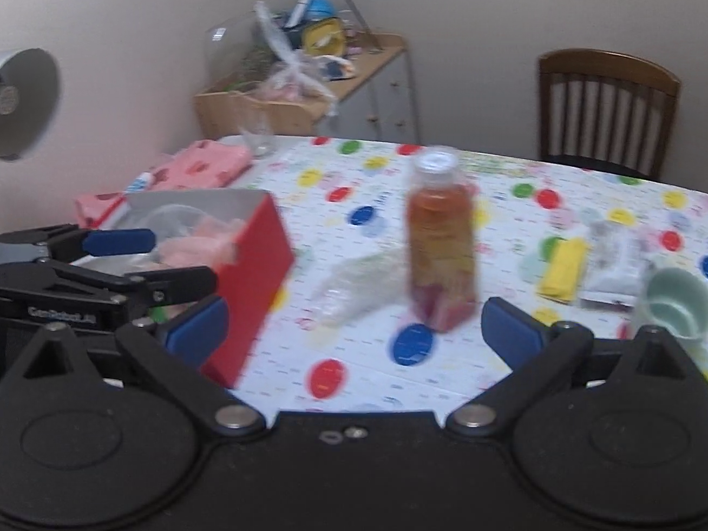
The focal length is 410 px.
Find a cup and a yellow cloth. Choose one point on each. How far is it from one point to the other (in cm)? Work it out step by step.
Cup: pixel (250, 111), depth: about 79.1 cm
Yellow cloth: pixel (560, 280), depth: about 40.4 cm
Offset in the image plane: about 52.2 cm
Depth offset = 79.1 - 40.4 = 38.7 cm
Distance = sqrt(offset in the image plane^2 + depth offset^2) = sqrt(52.2^2 + 38.7^2) = 65.0 cm
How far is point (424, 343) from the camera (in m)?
0.398
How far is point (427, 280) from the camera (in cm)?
36.7
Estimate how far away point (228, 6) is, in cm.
100.7
